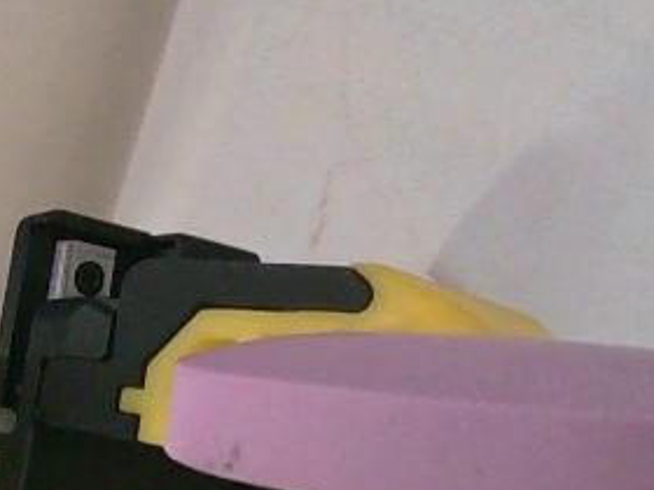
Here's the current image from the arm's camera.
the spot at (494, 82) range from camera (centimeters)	47.1
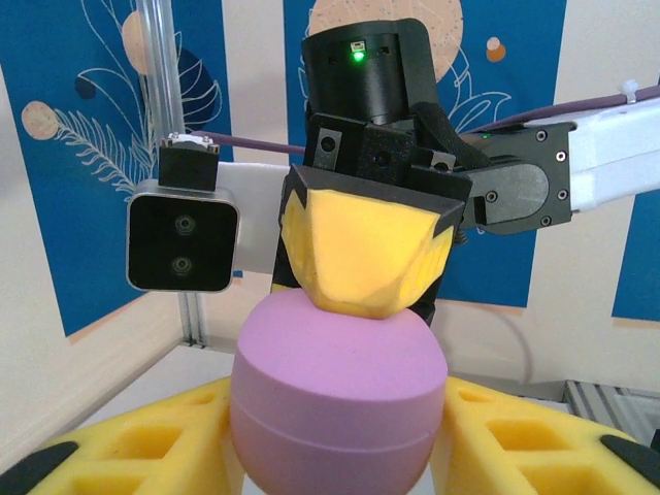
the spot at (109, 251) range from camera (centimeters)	67.1
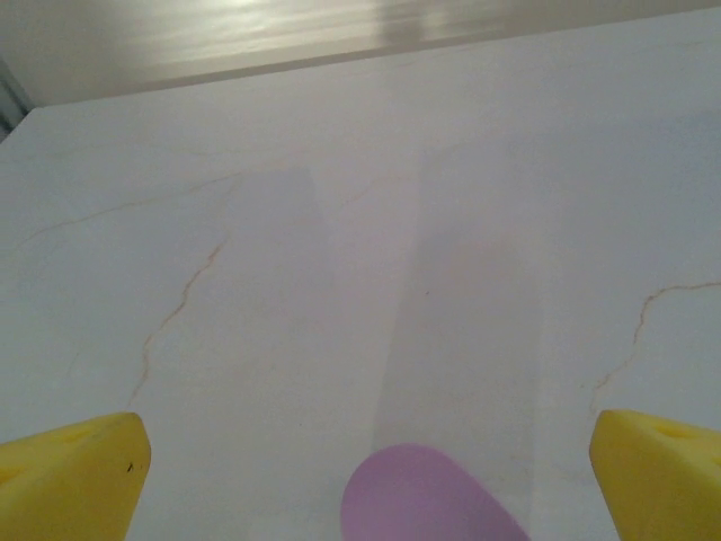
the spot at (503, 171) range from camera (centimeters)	26.3
